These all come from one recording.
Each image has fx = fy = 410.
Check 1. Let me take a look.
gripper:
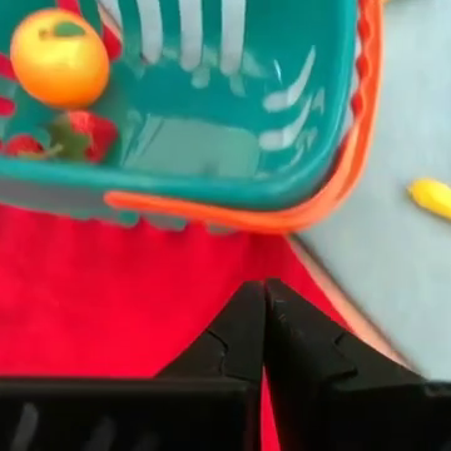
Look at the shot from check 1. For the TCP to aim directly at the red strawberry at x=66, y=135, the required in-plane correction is 92 mm to the left and 28 mm up.
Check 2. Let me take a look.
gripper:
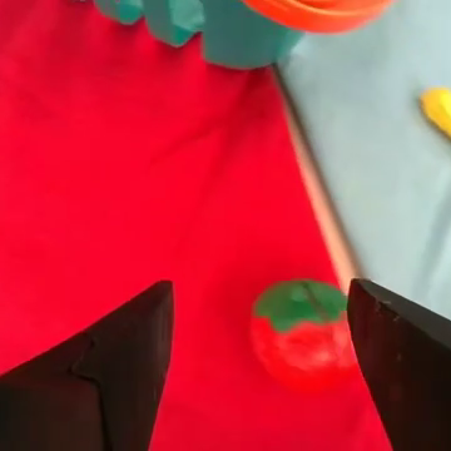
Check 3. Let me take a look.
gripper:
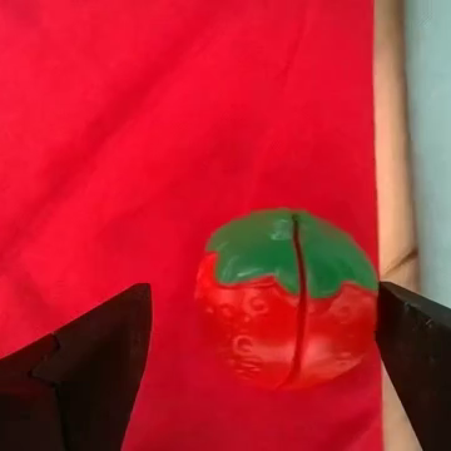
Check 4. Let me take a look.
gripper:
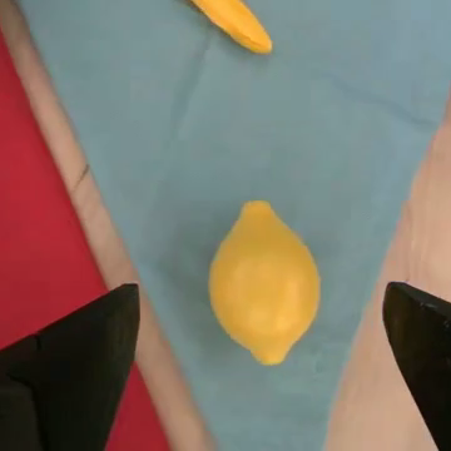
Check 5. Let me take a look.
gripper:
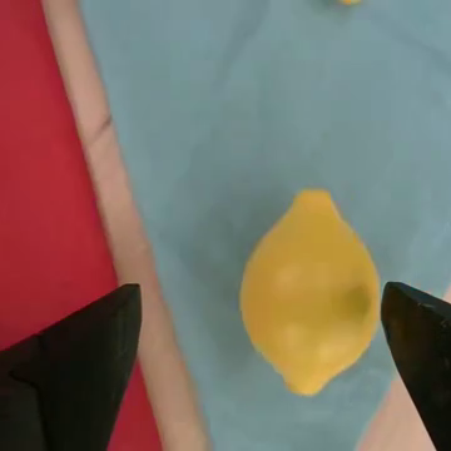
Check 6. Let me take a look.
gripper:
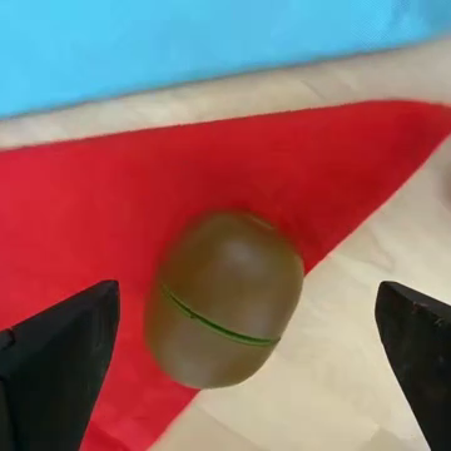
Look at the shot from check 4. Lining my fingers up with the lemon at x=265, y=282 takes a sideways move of 8 mm to the right.
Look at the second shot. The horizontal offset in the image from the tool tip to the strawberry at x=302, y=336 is 23 mm to the right.
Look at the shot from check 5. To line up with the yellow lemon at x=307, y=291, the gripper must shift right.
